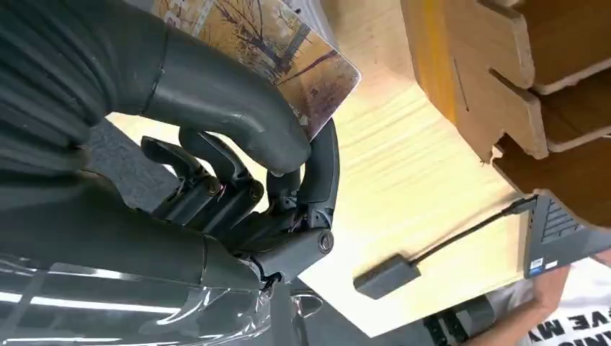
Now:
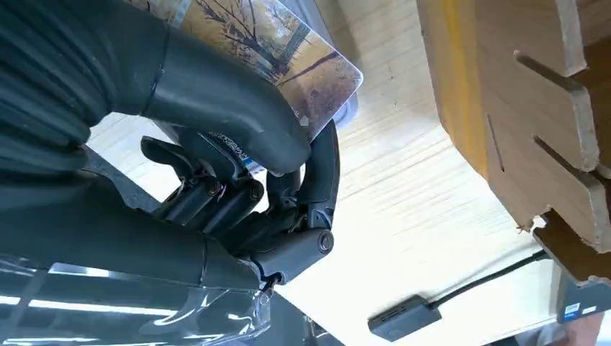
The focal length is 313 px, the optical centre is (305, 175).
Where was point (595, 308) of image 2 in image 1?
[557, 262]
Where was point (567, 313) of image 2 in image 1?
[532, 269]
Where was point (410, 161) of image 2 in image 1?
[390, 119]
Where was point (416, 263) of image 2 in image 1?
[397, 221]
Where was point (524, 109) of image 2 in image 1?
[480, 45]
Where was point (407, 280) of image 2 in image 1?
[389, 239]
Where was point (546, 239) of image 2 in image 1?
[503, 166]
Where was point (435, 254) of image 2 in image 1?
[414, 211]
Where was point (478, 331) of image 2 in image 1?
[455, 290]
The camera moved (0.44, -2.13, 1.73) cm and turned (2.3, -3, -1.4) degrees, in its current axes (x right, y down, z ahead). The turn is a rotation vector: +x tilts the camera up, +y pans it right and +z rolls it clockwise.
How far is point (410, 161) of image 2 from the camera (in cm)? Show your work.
Same point in image 1: (390, 119)
Lens distortion: small
Without the rotation = (390, 119) rotated by (-2.3, 3, 1.4) degrees = (408, 133)
Parallax in y = 133 - 161 = -28 px
Pixels from centre = 133 - 175 = -42 px
Depth = (focal length × move down - pixels from centre × move ahead) / parallax = (313 × (-2.13) - (-42) × 1.73) / (-28) = (-666.69 - (-72.66)) / (-28) = -594.03 / (-28) = 21.2 cm
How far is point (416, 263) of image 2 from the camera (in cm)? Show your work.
Same point in image 1: (397, 221)
Lens distortion: small
Without the rotation = (397, 221) rotated by (-2.3, 3, 1.4) degrees = (414, 237)
Parallax in y = 237 - 263 = -26 px
Pixels from centre = 237 - 175 = 62 px
Depth = (focal length × move down - pixels from centre × move ahead) / parallax = (313 × (-2.13) - 62 × 1.73) / (-26) = (-666.69 - 107.26) / (-26) = -773.95 / (-26) = 29.8 cm
